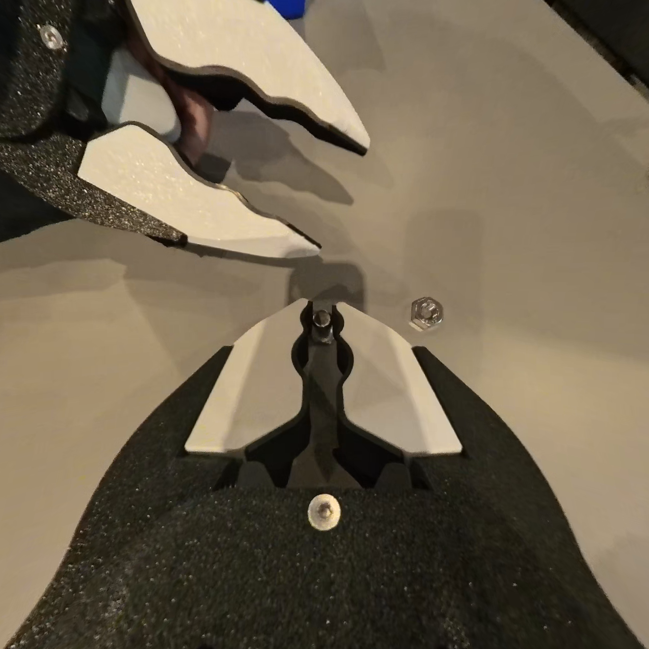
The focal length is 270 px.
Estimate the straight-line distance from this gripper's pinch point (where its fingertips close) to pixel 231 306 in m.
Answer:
0.060

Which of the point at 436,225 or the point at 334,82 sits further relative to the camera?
the point at 436,225

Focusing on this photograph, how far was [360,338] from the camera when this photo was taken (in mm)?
98

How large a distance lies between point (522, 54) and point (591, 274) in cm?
21.3

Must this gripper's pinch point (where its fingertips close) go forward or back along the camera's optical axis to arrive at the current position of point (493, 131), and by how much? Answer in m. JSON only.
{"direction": "forward", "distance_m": 0.071}

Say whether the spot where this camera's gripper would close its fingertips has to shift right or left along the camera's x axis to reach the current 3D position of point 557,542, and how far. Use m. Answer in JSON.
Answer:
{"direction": "right", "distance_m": 0.041}

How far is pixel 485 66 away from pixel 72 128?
1.004 ft

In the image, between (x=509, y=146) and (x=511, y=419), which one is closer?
(x=511, y=419)

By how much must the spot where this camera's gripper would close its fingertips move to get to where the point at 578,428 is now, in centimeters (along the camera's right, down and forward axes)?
(14.5, 7.0, 1.2)

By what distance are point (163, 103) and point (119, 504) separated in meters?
0.149

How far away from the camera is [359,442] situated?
0.069 meters

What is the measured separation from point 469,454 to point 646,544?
0.575 feet

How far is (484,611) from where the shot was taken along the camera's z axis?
1.50 inches

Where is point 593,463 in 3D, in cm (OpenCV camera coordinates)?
(14.8, 7.7, 15.0)

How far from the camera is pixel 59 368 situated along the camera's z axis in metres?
0.150

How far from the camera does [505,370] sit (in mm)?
162

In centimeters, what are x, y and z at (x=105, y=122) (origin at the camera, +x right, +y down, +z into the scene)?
(-8.3, -7.7, 10.3)

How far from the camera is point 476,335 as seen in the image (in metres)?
0.168

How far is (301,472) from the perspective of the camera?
0.142 metres

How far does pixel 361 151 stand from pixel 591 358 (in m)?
0.182

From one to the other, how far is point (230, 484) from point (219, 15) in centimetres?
14.1

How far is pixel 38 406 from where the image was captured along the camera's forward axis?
0.144 metres

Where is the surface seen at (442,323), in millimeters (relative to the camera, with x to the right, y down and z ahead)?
(73, 0, 169)

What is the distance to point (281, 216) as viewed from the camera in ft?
0.604

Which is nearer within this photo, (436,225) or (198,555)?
(198,555)

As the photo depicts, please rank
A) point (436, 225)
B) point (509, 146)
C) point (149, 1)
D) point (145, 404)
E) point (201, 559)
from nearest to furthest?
point (201, 559)
point (149, 1)
point (145, 404)
point (436, 225)
point (509, 146)

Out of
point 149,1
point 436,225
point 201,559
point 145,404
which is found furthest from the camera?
point 436,225
